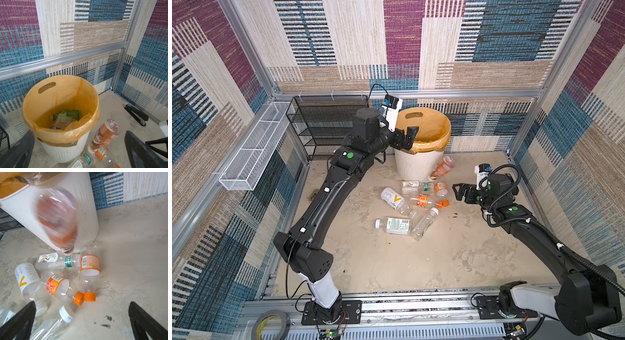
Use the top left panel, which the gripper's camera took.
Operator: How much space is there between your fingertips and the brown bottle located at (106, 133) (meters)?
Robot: approx. 0.299 meters
